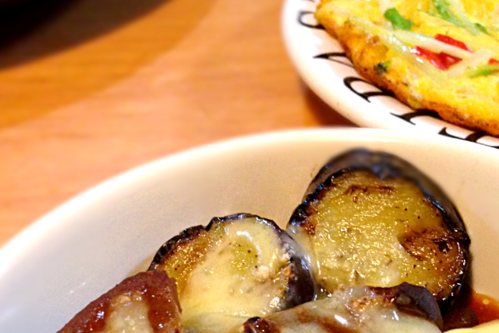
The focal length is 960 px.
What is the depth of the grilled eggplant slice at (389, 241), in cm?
23.4
